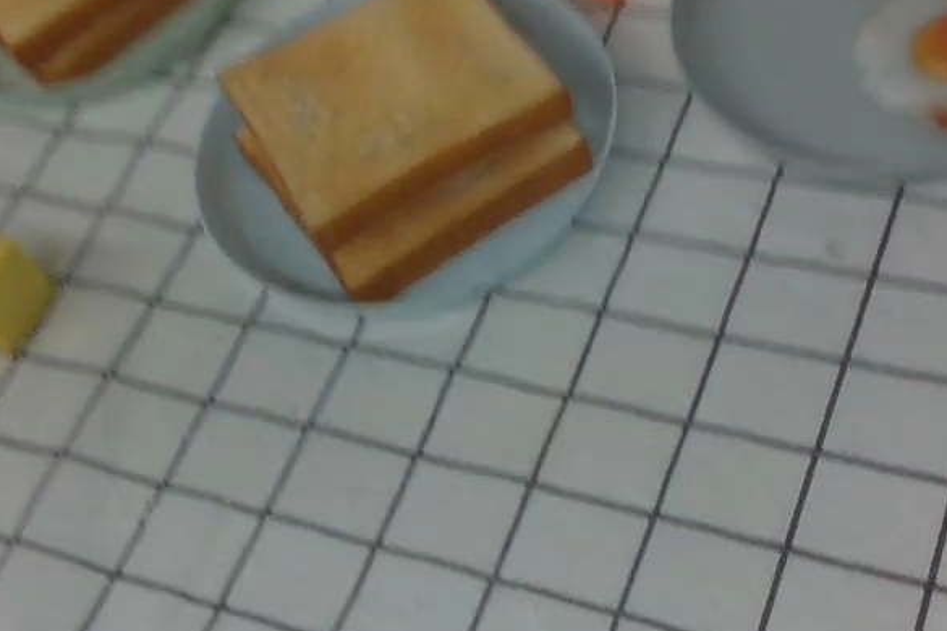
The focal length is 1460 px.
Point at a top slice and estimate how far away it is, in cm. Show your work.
Location: (411, 86)
Edge pixels: (273, 162), (512, 30)
Size in the image = √((512 − 273)² + (162 − 30)²) = 273 px
Real size ≈ 11.5 cm
Distance = focal length × real size / size in the image = 1460 × 11.5 / 273 = 61.5 cm
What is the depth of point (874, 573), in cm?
50.3
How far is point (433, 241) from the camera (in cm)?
60.4
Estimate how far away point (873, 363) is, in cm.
54.6
